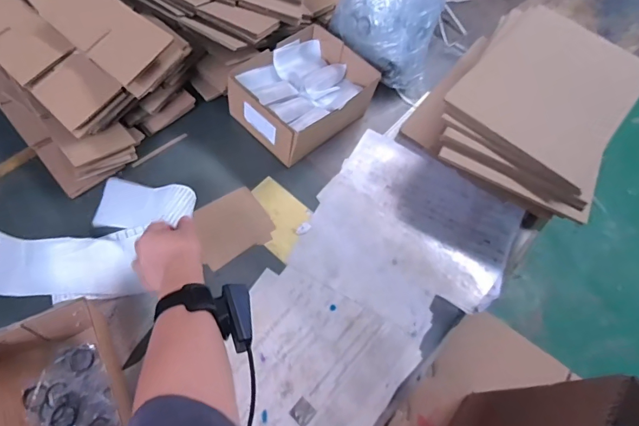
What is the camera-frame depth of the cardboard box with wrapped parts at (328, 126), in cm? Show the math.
Edges: (246, 131), (356, 53)
Physical size across the line of sight ≈ 22.7 cm
Size in the image = √((356 − 246)² + (131 − 53)²) = 135 px
Focal length ≈ 420 px
Distance from the camera = focal length × physical size ÷ size in the image = 420 × 22.7 ÷ 135 = 70.6 cm
